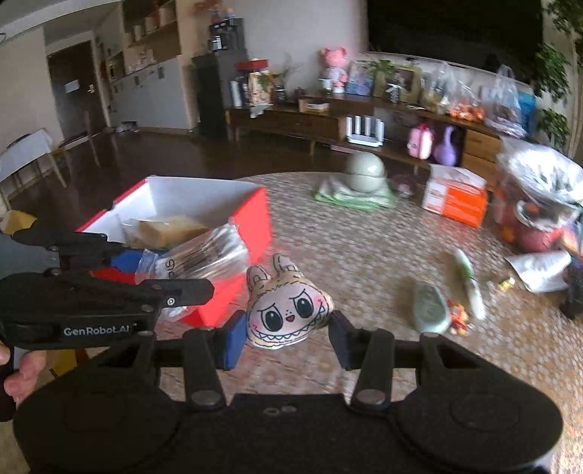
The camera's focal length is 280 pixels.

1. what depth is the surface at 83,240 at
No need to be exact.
About 0.17 meters
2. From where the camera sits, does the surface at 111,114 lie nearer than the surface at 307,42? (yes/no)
No
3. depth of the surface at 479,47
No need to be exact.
About 1.11 meters
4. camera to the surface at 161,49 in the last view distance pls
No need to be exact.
About 2.83 meters
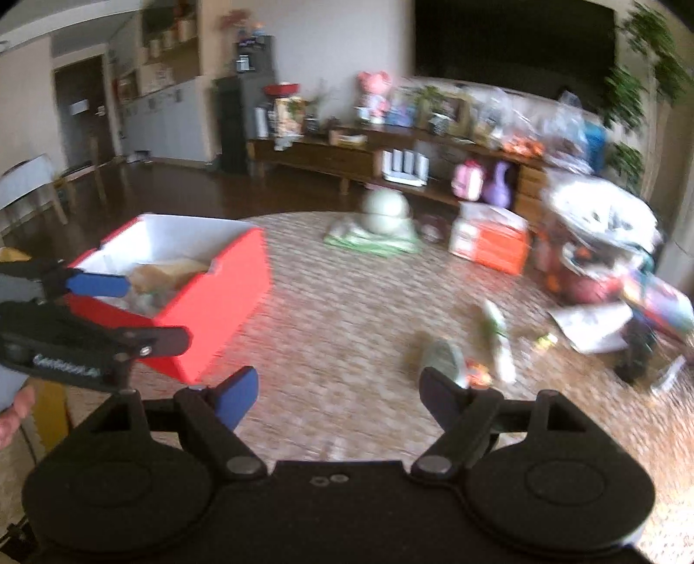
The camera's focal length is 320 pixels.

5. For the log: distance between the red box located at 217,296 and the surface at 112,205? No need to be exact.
About 2.97 meters
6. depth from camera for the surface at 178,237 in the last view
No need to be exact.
About 0.50 meters
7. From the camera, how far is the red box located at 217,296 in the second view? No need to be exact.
About 0.37 meters
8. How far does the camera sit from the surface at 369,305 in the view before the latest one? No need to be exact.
About 0.37 meters
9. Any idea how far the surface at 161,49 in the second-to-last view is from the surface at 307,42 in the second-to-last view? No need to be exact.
About 2.25 meters
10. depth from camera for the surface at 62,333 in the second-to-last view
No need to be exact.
About 0.09 meters
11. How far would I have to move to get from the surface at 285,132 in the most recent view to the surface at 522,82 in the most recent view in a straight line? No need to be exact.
About 1.70 meters
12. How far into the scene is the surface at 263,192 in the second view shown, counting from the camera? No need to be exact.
About 2.26 meters
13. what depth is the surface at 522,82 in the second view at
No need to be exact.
About 1.25 meters
